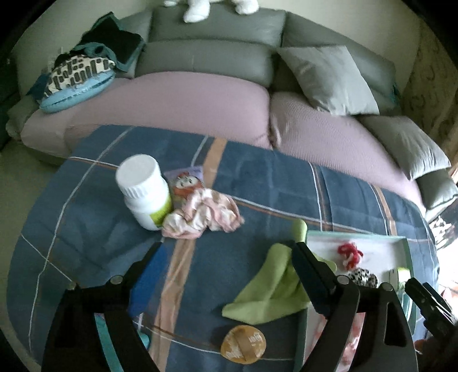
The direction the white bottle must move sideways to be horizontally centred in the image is right.
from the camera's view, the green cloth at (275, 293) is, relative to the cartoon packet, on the right.
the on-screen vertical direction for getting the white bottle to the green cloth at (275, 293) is down
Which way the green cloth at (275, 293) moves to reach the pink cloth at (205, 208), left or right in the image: left.
